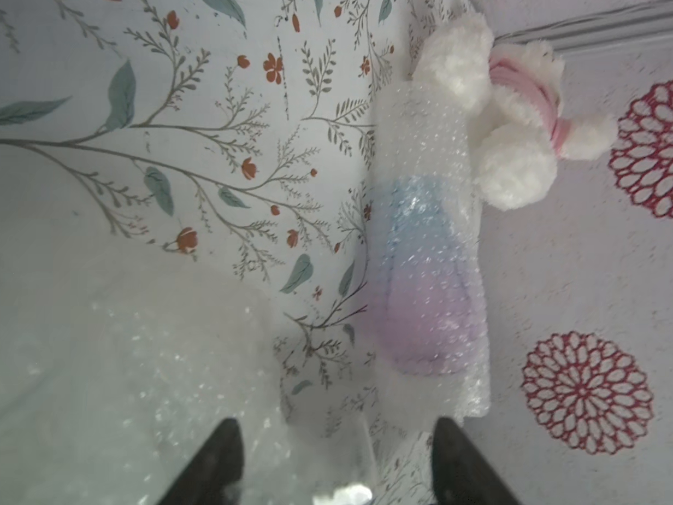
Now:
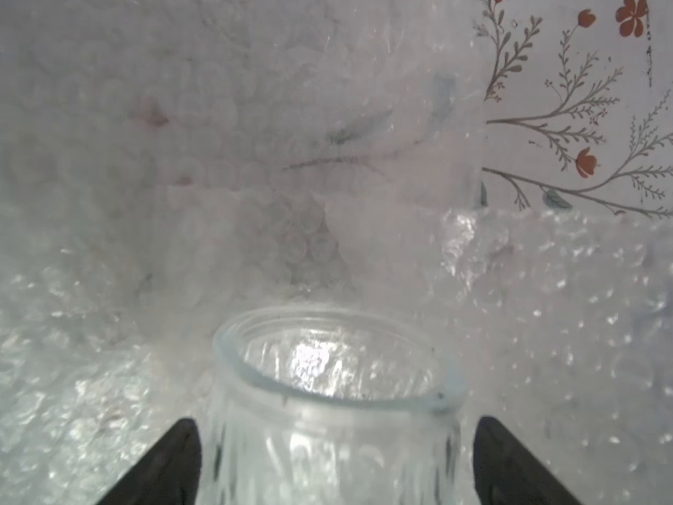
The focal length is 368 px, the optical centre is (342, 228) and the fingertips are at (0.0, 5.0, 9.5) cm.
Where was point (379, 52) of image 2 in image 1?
[53, 41]
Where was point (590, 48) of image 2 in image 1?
[247, 84]
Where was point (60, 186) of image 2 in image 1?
out of view
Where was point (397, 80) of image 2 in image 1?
[72, 72]
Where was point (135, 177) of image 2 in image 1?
out of view
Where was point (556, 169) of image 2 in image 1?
[227, 171]
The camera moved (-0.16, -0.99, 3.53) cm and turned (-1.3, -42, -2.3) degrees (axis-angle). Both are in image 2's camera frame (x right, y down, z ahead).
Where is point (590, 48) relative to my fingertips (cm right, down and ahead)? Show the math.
Match in image 1: (247, 84)
Lens distortion: small, but non-square pixels can throw off triangulation
Estimated depth ~ 15.1 cm
Right of the camera ~ 10.3 cm
Down from the camera ~ -7.0 cm
From the fingertips = (right, down, depth) - fingertips = (10.3, -7.0, 15.1) - (0.0, 5.0, 9.5) = (10.3, -12.0, 5.6) cm
Would closing now pinch that exact spot? no
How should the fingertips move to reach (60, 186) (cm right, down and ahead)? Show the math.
Match in image 1: out of view, so can't triangulate
Estimated depth ~ 11.5 cm
Right of the camera = (x - centre x) * depth / focal length = (60 - 342) * 11.5 / 368 = -8.8 cm
Down from the camera = (y - centre y) * depth / focal length = (186 - 228) * 11.5 / 368 = -1.3 cm
From the fingertips = (right, down, depth) - fingertips = (-8.8, -1.3, 11.5) - (0.0, 5.0, 9.5) = (-8.8, -6.3, 2.0) cm
Would closing now pinch that exact spot? no
